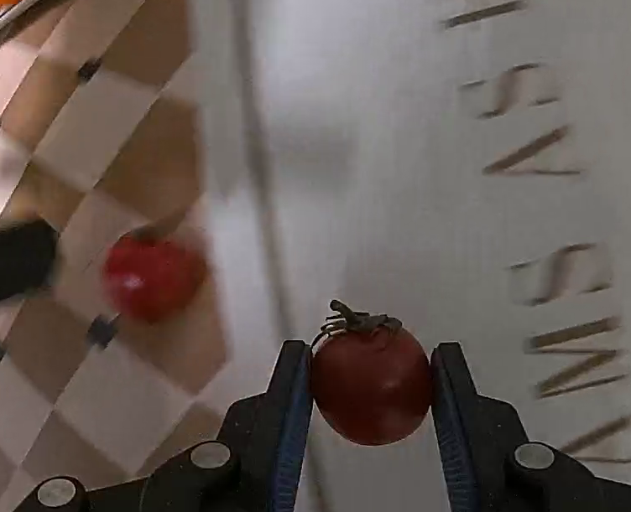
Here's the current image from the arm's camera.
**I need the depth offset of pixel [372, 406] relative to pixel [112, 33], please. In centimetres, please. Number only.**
-12.0

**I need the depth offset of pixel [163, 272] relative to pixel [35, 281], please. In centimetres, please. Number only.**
5.8

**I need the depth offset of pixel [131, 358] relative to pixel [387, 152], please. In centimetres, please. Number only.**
3.0

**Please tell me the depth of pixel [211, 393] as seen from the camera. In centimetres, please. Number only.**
17.9

